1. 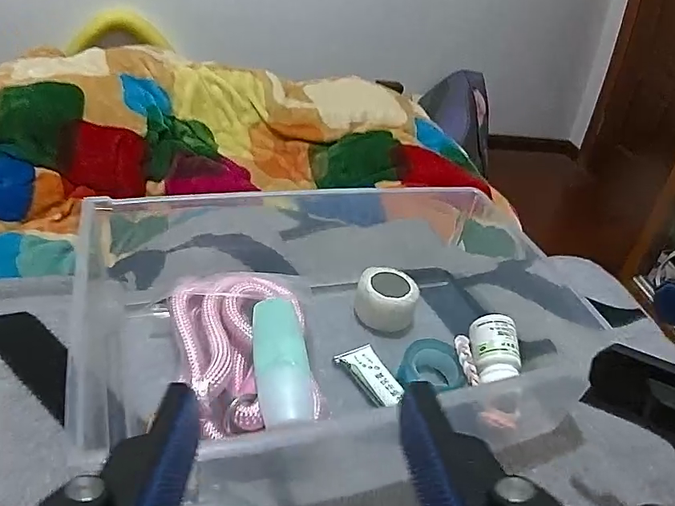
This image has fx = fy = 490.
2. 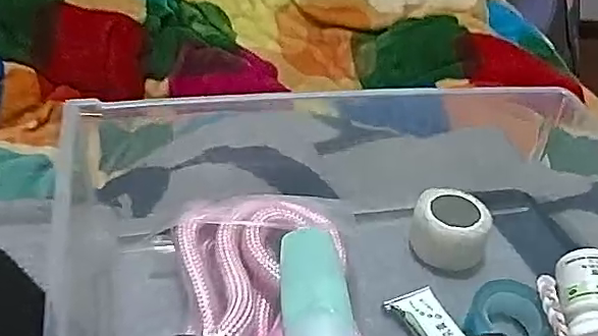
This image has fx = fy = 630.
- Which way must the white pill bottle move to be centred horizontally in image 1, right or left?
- Left.
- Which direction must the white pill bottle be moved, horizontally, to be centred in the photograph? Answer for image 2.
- Left.
